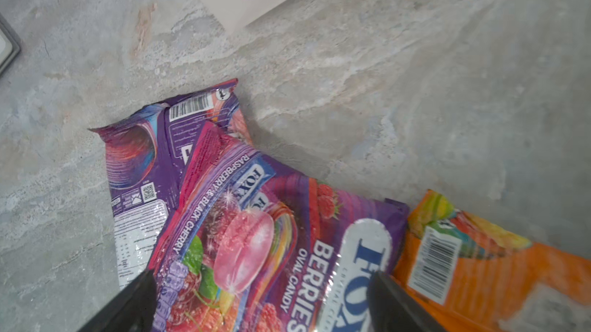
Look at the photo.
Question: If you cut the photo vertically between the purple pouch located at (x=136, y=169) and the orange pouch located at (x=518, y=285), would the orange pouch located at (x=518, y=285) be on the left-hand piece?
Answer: No

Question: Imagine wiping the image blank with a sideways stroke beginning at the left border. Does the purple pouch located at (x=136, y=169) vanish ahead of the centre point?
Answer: Yes

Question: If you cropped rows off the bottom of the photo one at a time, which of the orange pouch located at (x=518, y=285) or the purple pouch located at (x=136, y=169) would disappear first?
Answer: The orange pouch

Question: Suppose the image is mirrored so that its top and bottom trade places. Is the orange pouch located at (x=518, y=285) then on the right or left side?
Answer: Right

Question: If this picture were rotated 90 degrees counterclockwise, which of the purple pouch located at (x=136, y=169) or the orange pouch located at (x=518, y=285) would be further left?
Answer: The purple pouch

